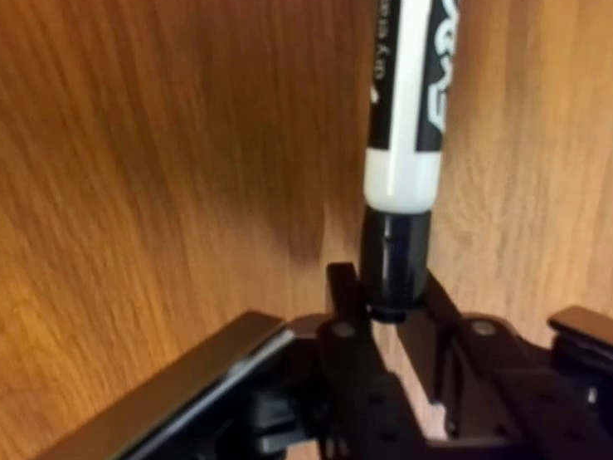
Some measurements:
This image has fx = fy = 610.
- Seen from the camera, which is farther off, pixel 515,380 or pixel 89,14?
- Pixel 89,14
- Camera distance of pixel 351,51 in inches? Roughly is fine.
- 6in
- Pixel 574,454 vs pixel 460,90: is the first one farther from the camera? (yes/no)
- No
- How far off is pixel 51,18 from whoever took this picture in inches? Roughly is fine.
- 6in
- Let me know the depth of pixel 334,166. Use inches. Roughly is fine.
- 7in
